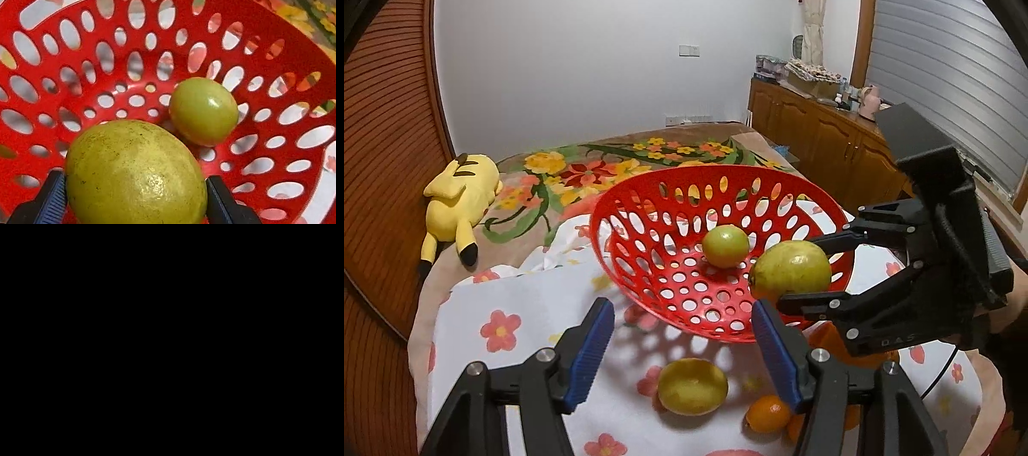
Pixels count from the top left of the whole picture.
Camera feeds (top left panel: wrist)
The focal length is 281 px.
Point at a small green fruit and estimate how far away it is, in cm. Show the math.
Position in the image: (204, 110)
Opposite edges: (175, 88), (229, 134)
Size in pixels = sqrt((229 - 175)^2 + (134 - 88)^2) = 71 px
Real size ≈ 5.4 cm
Depth = focal length * real size / size in pixels = 281 * 5.4 / 71 = 21.4 cm
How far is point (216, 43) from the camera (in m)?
0.239
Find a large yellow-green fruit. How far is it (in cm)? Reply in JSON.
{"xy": [138, 189], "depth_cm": 9.3}
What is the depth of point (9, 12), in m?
0.176
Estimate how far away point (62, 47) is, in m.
0.220
